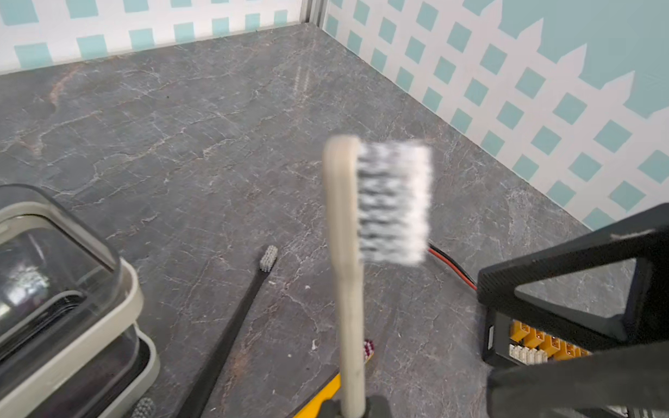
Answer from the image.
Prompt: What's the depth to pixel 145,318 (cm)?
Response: 26.5cm

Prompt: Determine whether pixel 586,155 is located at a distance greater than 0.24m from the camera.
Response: Yes

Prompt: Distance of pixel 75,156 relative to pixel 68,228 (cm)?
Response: 19.7cm

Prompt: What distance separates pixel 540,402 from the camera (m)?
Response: 0.100m

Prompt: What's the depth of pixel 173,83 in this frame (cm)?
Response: 44.7cm

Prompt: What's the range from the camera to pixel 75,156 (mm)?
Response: 343mm

